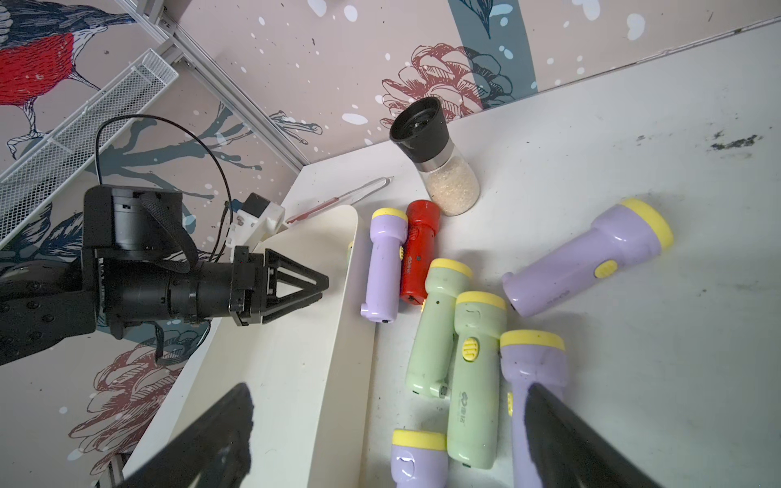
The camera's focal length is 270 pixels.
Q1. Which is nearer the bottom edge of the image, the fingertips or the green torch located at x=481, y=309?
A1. The fingertips are nearer the bottom of the image than the green torch located at x=481, y=309.

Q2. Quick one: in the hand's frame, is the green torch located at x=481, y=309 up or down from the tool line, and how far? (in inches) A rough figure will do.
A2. Go 3 in down.

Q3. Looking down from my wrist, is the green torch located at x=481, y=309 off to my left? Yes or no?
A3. no

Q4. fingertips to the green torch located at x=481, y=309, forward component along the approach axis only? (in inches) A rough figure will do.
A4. Around 5 in forward.

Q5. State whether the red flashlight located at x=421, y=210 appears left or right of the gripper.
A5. The answer is right.

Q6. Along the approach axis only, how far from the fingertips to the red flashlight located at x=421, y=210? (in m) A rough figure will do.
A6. Still 0.26 m.

